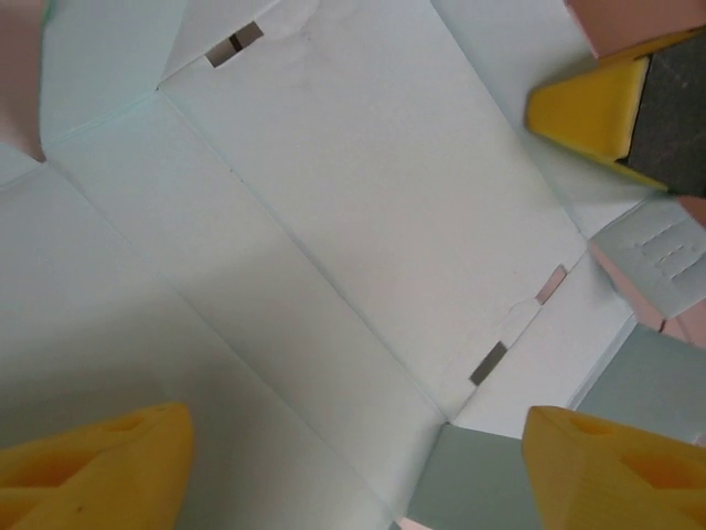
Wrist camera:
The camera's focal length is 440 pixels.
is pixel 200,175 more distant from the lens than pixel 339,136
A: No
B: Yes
A
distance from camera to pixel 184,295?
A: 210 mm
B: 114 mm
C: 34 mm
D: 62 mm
B
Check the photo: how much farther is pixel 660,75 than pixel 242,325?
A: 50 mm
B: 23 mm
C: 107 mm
B
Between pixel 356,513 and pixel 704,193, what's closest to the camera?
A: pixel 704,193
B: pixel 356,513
B
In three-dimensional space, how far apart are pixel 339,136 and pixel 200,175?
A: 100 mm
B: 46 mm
B
